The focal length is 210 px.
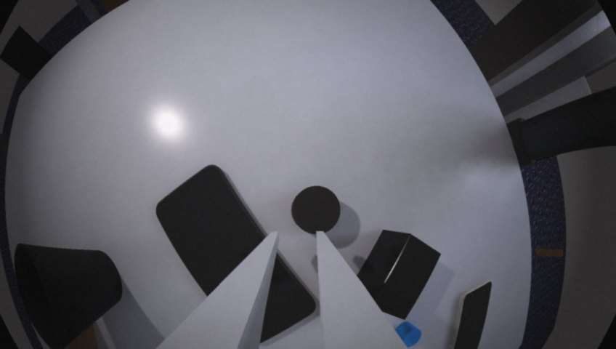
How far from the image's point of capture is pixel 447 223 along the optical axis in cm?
19.4

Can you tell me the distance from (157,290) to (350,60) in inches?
12.46

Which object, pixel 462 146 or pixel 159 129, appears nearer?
pixel 159 129

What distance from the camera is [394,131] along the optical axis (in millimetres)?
202

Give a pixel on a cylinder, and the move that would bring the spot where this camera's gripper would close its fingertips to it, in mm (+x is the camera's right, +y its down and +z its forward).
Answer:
(316, 209), offset (14, -15, 16)

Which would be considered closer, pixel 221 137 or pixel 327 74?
pixel 221 137

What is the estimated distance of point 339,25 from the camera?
22.1cm

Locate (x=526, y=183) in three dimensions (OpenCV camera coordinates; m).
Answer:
(2.390, 0.099, 1.407)

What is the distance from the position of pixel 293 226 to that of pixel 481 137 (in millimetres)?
283

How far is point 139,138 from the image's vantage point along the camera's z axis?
166 millimetres

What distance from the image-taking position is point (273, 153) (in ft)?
0.60

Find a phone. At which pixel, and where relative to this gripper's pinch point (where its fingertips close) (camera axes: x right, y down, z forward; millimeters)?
(224, 242), offset (-60, 13, 14)

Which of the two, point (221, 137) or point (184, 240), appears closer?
point (184, 240)

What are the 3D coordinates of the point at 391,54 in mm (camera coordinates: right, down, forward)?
(107, -152, 223)

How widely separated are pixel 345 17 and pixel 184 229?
31.1cm

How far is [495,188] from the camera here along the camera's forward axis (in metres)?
0.21

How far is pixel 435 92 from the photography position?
0.22 m

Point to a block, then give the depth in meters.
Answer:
(397, 271), 0.132 meters

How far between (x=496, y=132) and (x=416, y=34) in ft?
0.65

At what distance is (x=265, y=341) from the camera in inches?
5.95
